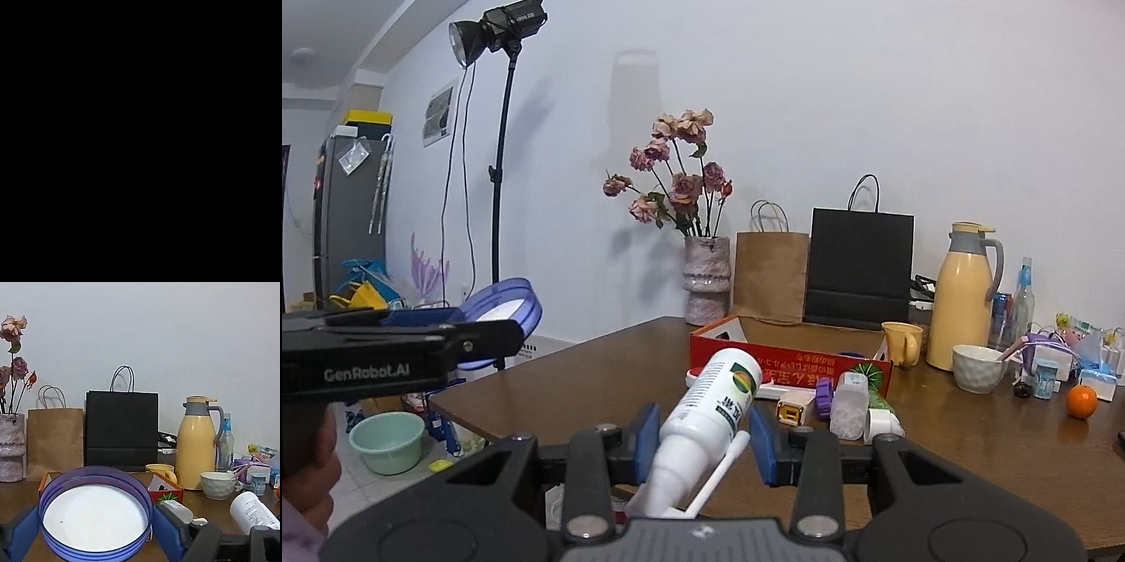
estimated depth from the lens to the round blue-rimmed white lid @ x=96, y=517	14.4 cm.
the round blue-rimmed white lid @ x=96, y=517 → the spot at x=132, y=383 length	98.3 cm.
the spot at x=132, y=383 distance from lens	110.6 cm.
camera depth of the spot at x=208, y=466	92.6 cm.
